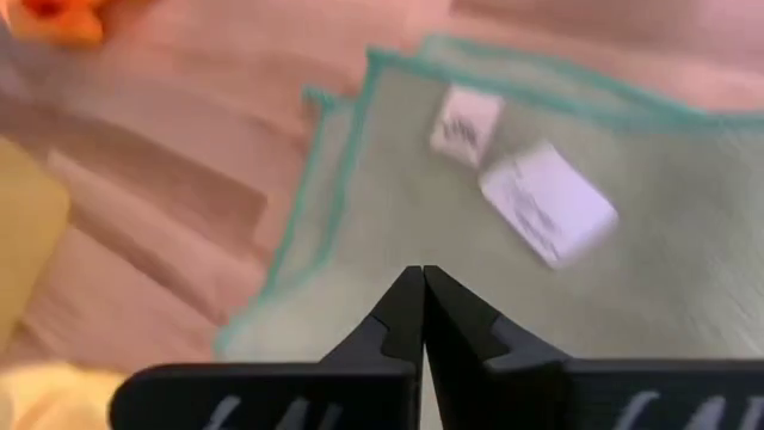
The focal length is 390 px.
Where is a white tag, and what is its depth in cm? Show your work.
Pixel: (547, 201)
Opposite edges: (510, 160), (588, 244)
Size in the image = √((588 - 510)² + (244 - 160)²) = 115 px
Physical size ≈ 5.4 cm
Distance from the camera = focal length · physical size / size in the image = 390 · 5.4 / 115 = 18.3 cm
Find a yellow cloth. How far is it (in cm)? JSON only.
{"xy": [32, 196], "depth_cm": 28.5}
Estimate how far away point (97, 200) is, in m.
0.30
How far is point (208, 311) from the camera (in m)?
0.25
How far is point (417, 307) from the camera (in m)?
0.08
